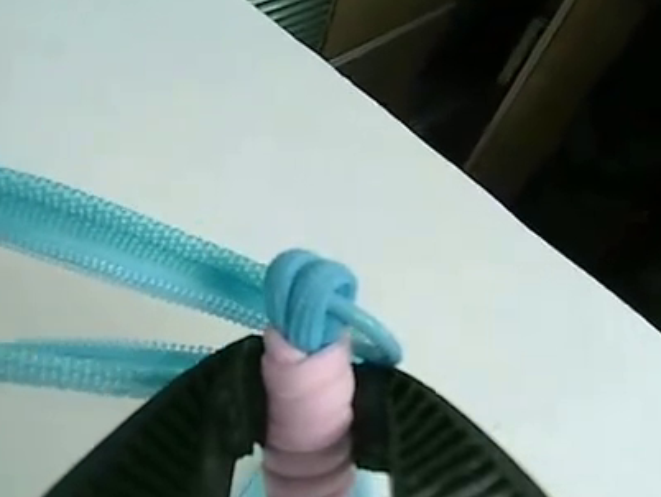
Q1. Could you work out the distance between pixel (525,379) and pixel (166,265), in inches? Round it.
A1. 11 inches.

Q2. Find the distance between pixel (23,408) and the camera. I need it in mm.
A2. 309 millimeters.

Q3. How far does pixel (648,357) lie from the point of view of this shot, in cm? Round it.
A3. 43 centimeters.

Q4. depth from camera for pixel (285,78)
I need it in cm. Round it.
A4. 48 centimeters.

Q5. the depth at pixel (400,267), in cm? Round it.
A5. 42 centimeters.

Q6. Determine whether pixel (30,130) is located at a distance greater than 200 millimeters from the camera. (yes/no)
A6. Yes.

